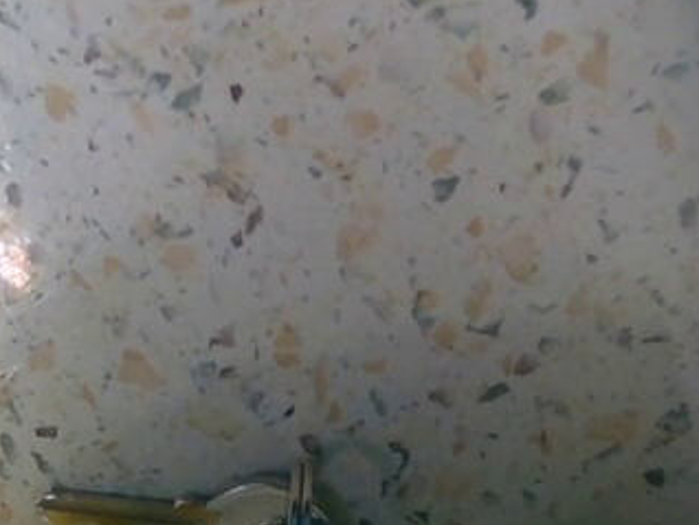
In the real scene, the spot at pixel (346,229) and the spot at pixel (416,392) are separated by 18 mm, point to point.
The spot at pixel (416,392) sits 84 mm from the camera.
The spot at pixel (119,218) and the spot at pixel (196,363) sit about 16 mm from each other.
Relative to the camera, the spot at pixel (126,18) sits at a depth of 73 mm.
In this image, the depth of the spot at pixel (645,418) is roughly 85 mm.
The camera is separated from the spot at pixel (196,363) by 83 mm.
